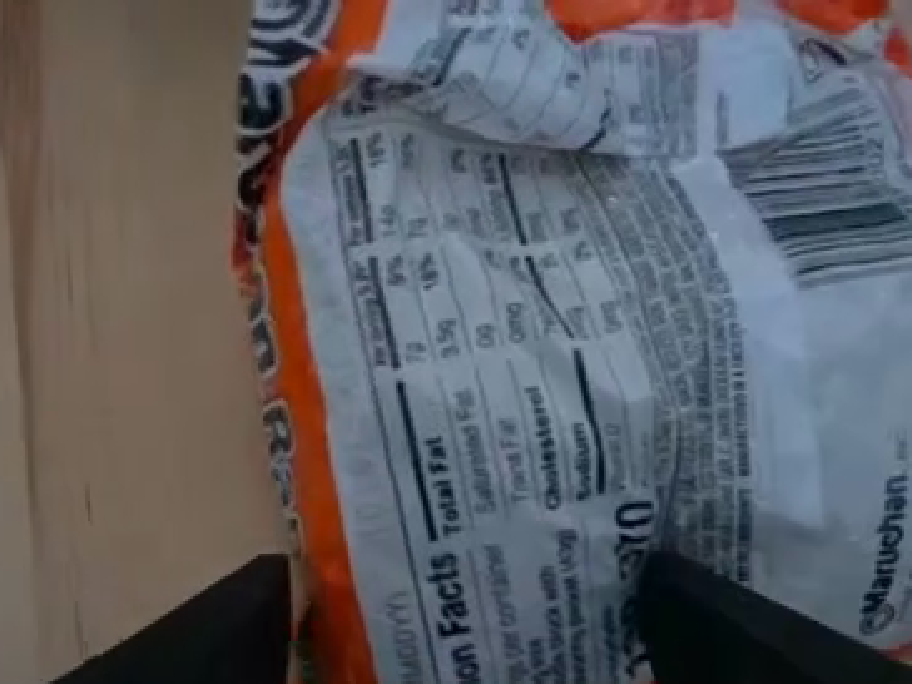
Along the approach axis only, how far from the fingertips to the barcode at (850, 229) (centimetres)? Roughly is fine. ~1 centimetre
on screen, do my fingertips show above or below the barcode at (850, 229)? Below
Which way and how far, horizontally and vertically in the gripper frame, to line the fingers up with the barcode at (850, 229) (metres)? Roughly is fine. Right 0.05 metres and up 0.05 metres
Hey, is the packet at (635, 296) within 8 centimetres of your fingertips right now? Yes
